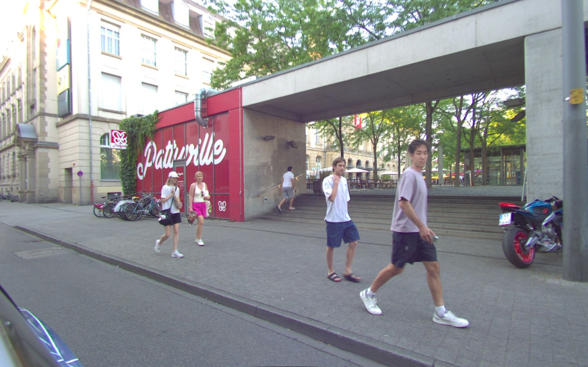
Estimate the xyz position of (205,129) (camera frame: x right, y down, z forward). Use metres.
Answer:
(-3.51, -2.15, 12.85)

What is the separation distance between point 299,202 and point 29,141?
2821cm

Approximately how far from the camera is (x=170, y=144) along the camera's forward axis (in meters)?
14.7

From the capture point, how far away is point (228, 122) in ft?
38.6

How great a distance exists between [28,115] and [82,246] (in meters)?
32.1

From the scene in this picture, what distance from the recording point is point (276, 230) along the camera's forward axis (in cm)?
918

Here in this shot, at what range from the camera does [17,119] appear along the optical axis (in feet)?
117

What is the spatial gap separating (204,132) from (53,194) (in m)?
23.7

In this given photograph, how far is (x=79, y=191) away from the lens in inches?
975

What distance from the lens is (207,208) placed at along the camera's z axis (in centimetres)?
777

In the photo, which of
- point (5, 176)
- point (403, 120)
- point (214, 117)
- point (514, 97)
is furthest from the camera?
point (5, 176)

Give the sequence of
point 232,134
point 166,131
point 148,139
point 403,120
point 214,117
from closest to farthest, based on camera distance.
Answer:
point 232,134 < point 214,117 < point 166,131 < point 148,139 < point 403,120

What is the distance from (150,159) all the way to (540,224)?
15866 millimetres

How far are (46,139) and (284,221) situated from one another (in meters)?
28.0

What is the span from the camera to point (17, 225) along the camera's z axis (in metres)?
13.7

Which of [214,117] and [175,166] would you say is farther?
[175,166]

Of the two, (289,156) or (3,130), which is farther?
(3,130)

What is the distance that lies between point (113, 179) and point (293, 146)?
70.1 ft

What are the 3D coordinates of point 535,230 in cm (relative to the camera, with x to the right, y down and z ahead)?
(407, 78, 506)

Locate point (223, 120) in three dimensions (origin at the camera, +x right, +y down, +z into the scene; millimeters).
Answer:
(-2624, -2395, 12173)

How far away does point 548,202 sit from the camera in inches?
201

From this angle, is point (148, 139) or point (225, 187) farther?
point (148, 139)

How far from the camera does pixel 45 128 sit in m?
27.8
